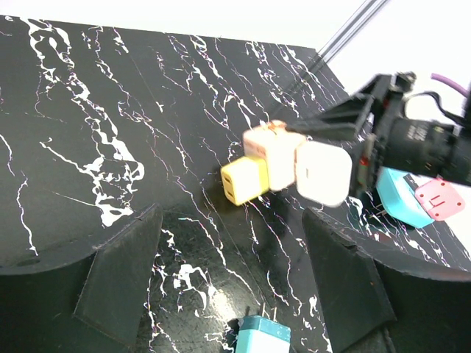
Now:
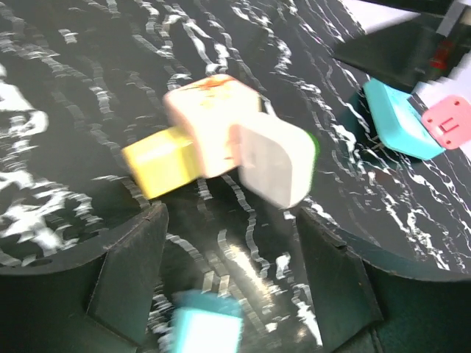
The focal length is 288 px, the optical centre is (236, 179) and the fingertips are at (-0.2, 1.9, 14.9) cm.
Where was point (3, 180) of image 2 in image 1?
[119, 213]
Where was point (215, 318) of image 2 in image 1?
[272, 340]
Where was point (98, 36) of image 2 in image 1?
[178, 108]
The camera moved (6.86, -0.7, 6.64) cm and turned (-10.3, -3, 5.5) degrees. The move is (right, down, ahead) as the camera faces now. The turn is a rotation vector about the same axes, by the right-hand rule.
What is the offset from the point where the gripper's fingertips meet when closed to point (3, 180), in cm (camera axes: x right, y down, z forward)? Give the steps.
In image 1: (119, 213)
Lens distortion: small
With the camera's turn undone = (119, 213) rotated by (10.3, 3, -5.5) degrees = (138, 171)
Disparity in x = 138 - 3 = 135 px
Pixels from centre = 138 - 236 = -98 px
Depth = (focal length * move right - pixels from centre * move ahead) / disparity = (288 * 6.86 - (-98) * 6.64) / 135 = (1975.68 - (-650.72)) / 135 = 2626.4 / 135 = 19.5 cm
Right of the camera ≈ -16.0 cm
Down from the camera ≈ 0.1 cm
Offset = (right, down, depth) - fingertips = (-16.0, 0.1, 19.5) - (-0.2, 1.9, 14.9) = (-15.8, -1.8, 4.6) cm
Would closing now pinch that exact spot? no
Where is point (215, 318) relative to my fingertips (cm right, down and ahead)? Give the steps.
In image 1: (272, 340)
Lens distortion: small
With the camera's turn undone = (272, 340) rotated by (10.3, 3, -5.5) degrees = (296, 274)
Disparity in x = 296 - 215 = 81 px
Pixels from centre = 296 - 236 = 60 px
Depth = (focal length * move right - pixels from centre * move ahead) / disparity = (288 * 6.86 - 60 * 6.64) / 81 = (1975.68 - 398.4) / 81 = 1577.28 / 81 = 19.5 cm
Right of the camera = (x - centre x) * depth / focal length = (215 - 236) * 19.5 / 288 = -1.4 cm
Down from the camera = (y - centre y) * depth / focal length = (318 - 179) * 19.5 / 288 = 9.4 cm
Offset = (right, down, depth) - fingertips = (-1.4, 9.4, 19.5) - (-0.2, 1.9, 14.9) = (-1.2, 7.5, 4.6) cm
Would closing now pinch that exact spot? no
